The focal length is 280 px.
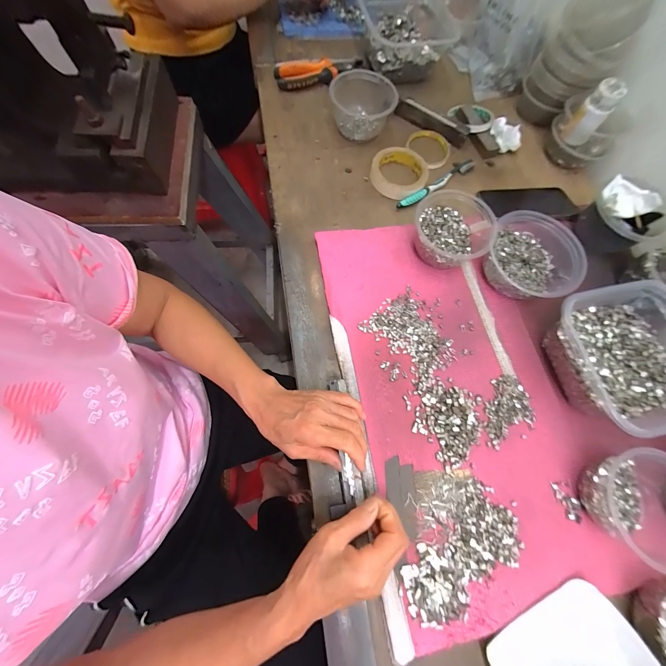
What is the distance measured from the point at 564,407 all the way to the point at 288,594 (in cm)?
40.1

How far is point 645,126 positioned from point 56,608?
97.5cm

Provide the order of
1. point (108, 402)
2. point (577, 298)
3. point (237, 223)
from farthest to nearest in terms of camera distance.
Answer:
point (237, 223)
point (577, 298)
point (108, 402)

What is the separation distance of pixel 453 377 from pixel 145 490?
1.296 ft

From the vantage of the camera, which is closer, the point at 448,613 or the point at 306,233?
the point at 448,613

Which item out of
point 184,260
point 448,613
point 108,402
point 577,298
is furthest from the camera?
point 184,260

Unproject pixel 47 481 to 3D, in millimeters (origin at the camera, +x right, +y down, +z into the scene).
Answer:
(-195, 101, 192)

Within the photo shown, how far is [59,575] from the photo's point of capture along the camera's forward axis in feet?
0.69

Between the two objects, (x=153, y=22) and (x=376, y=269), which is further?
(x=153, y=22)

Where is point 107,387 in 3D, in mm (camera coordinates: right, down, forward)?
(-199, 49, 248)

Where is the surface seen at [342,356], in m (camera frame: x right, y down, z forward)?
(0.012, 0.032, 0.385)

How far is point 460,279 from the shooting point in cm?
43.6

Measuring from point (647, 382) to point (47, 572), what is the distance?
0.65 m

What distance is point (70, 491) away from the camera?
8.17 inches

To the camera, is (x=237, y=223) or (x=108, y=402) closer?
(x=108, y=402)

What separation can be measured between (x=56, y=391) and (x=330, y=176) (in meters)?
0.47

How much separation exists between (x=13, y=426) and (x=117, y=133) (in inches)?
17.65

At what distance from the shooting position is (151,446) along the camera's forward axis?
1.009ft

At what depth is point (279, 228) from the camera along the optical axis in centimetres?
45.3

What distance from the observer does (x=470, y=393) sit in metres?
0.38

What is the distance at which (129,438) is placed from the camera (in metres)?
0.28

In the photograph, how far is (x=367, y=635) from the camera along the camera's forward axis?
11.68 inches

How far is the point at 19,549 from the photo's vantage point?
18.3 cm
